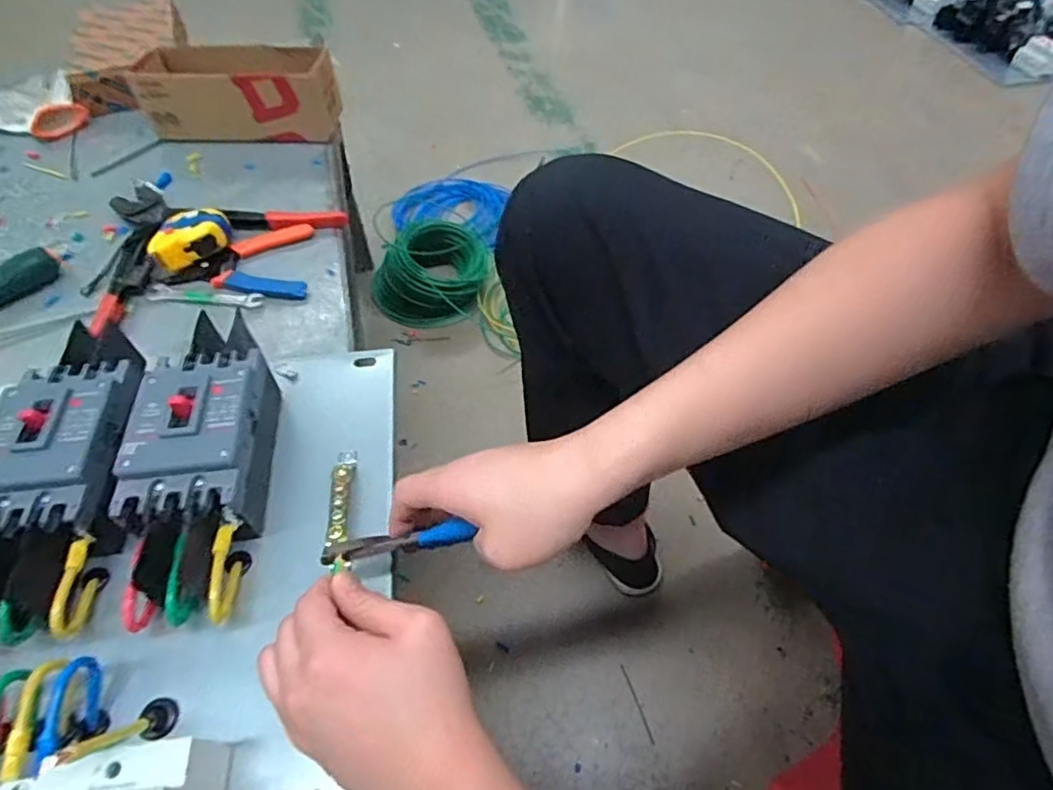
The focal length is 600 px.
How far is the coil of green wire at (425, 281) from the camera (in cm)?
114.9
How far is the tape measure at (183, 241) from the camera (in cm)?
61.2
